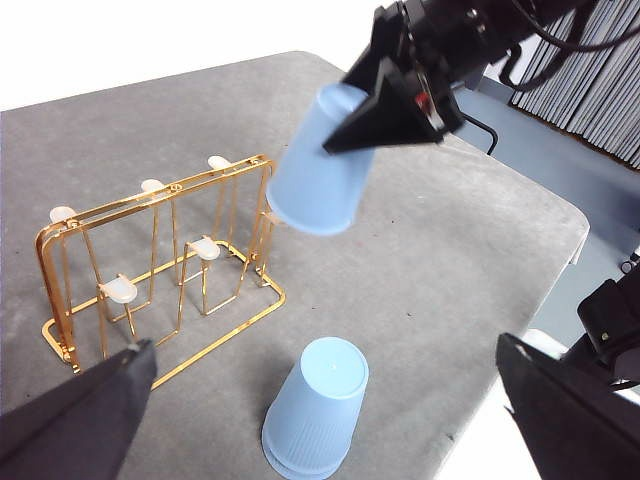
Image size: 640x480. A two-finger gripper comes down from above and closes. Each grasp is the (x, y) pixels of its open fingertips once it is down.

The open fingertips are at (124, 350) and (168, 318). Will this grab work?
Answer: No

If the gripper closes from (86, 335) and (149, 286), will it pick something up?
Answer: Yes

